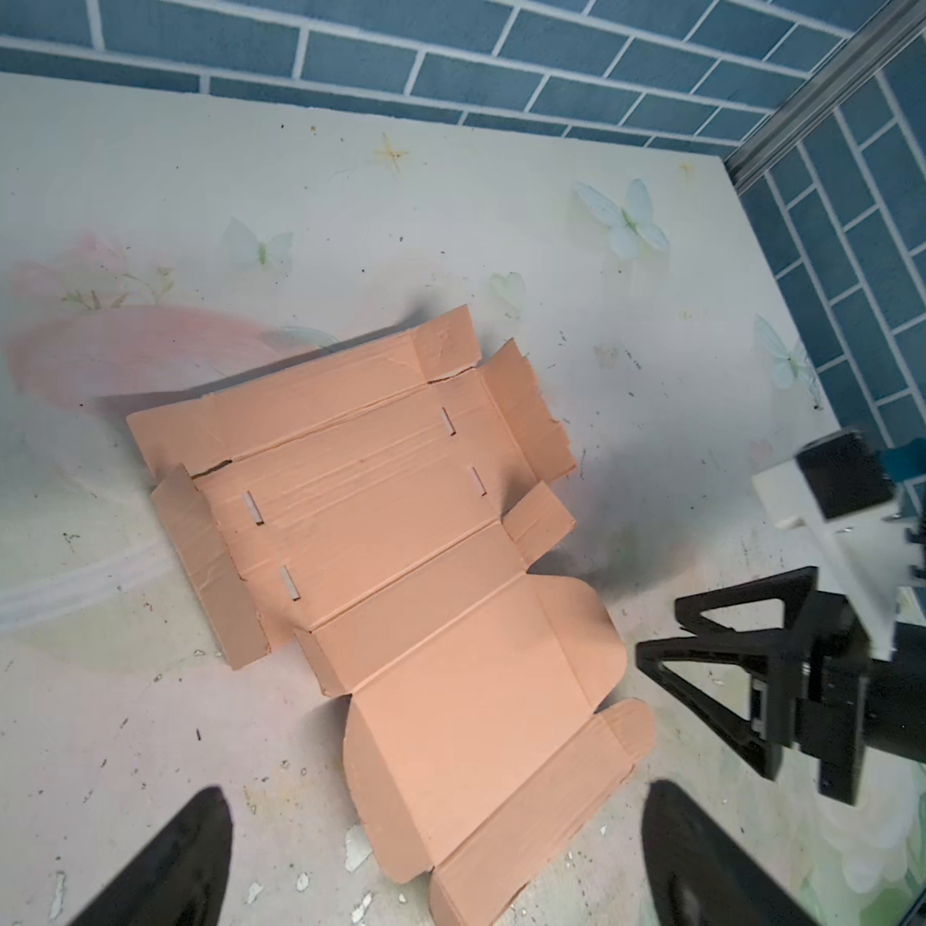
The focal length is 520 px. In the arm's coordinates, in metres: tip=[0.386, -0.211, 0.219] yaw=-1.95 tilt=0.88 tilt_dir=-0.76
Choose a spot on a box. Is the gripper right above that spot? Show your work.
Box: pixel (357, 506)
Where the gripper would land: (264, 739)
Offset right in the image ≈ 0.044 m
Offset up in the image ≈ 0.125 m
Image right, in the arm's axes = (cos(yaw), sin(yaw)) = (cos(-1.95), sin(-1.95)) = (-0.370, -0.929)
Image up, in the arm's axes = (-sin(yaw), cos(yaw)) = (0.929, -0.370)
Move = offset right × image right + offset up × image up = 0.044 × (-0.370, -0.929) + 0.125 × (0.929, -0.370) = (0.100, -0.087) m
Goal = tip + move = (0.386, -0.211) + (0.100, -0.087) = (0.486, -0.298) m
Length of the move = √(0.100² + (-0.087)²) = 0.133 m
Lined up (within 0.02 m)? 0.133 ≥ 0.02, so no
